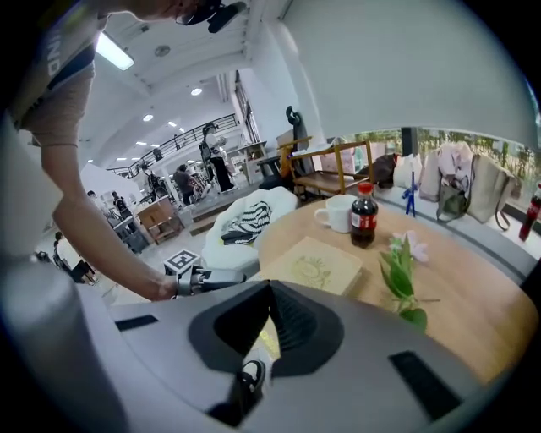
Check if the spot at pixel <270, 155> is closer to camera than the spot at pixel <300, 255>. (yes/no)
No

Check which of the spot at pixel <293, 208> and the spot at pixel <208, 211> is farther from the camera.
The spot at pixel <208, 211>

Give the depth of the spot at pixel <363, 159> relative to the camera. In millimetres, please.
851 mm

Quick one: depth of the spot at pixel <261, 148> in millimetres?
2346 mm

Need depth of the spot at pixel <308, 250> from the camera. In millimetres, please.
282 mm

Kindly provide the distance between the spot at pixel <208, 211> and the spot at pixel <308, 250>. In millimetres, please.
2306 mm

